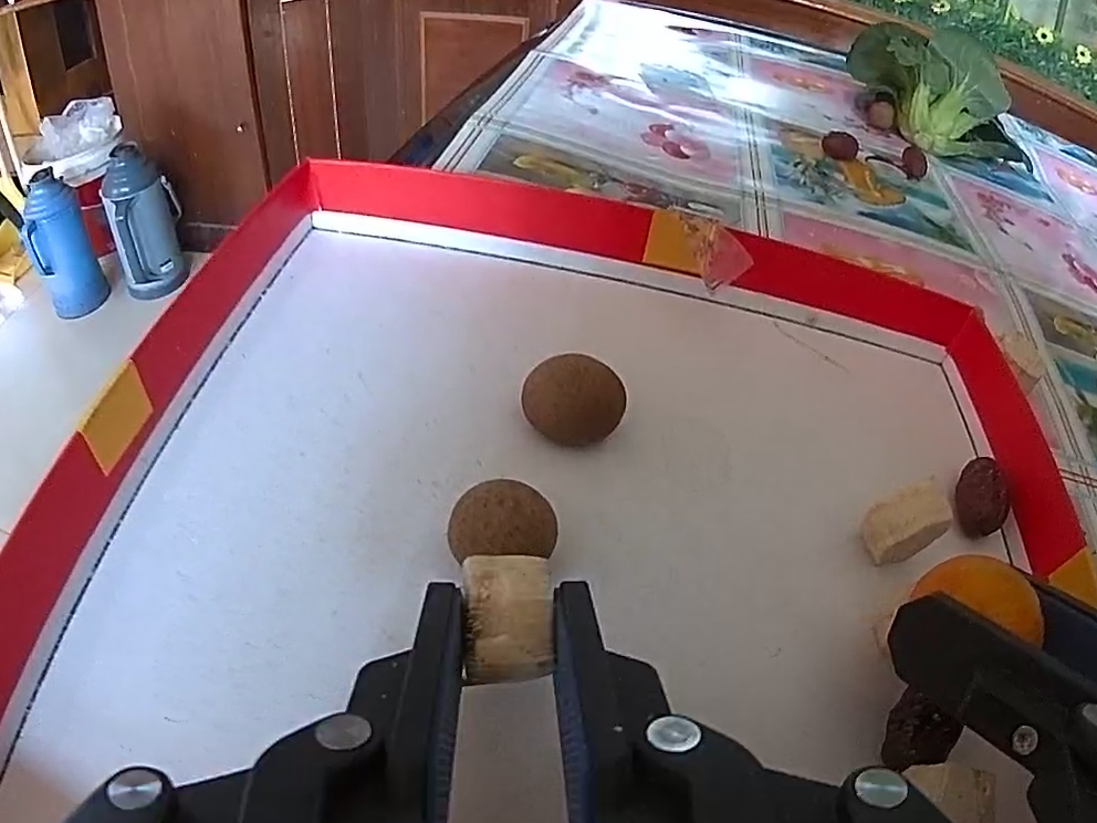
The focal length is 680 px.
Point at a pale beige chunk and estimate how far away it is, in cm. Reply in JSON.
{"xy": [507, 607], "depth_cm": 11.3}
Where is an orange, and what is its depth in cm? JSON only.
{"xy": [980, 591], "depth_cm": 10.6}
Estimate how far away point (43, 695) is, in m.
0.117
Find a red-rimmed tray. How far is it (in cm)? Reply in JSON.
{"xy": [178, 392], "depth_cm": 17.0}
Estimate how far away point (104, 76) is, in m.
1.532
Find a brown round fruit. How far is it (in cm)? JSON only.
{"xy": [501, 519], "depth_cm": 13.8}
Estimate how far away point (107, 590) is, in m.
0.136
